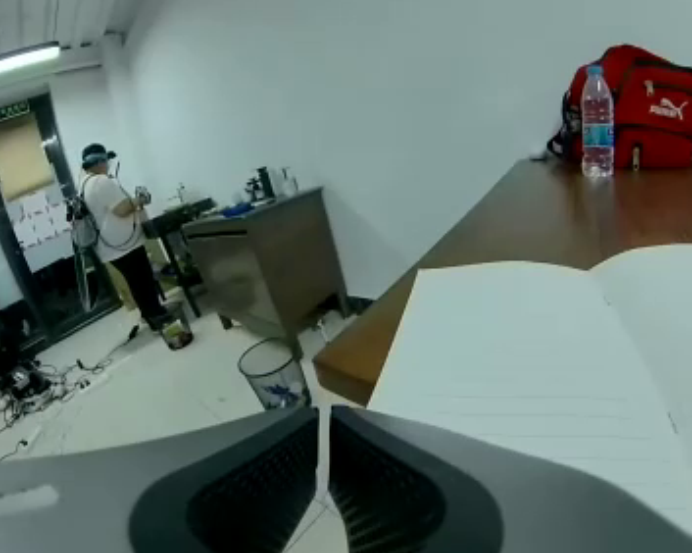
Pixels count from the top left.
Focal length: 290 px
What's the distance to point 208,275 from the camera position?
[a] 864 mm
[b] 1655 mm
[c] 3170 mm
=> [b]
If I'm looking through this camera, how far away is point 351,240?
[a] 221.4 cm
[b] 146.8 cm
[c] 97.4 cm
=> [b]
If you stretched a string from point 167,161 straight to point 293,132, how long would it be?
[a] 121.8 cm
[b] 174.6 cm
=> [b]
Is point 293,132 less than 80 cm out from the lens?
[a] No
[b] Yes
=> [a]
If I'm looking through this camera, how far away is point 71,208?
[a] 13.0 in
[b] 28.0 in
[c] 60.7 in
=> [c]
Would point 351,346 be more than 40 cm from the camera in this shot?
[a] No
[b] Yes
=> [a]
